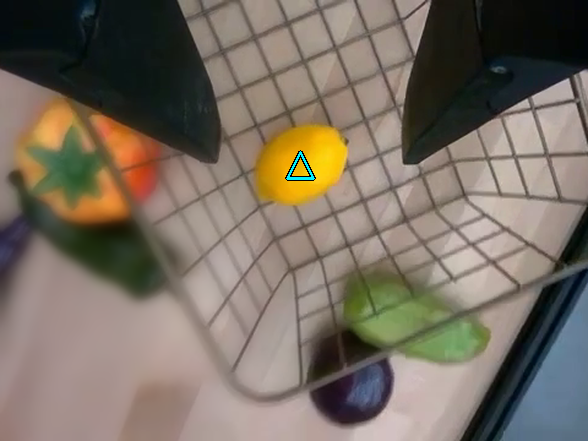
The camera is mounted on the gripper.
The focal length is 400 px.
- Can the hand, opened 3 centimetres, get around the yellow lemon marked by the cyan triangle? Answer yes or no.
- No
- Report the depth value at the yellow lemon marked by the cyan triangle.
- Roughly 26.5 centimetres.
